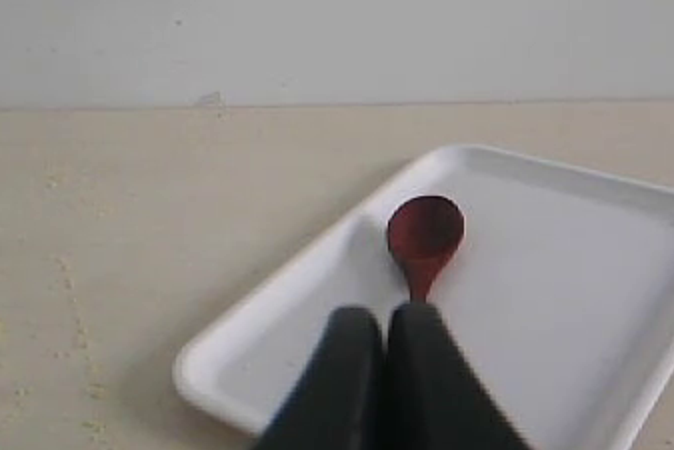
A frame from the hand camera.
distance from camera to the spoon at (425, 231)? Around 52.6 cm.
Is the spoon at (425, 231) more than 9 cm in width? Write 1 for yes and 0 for no. 0
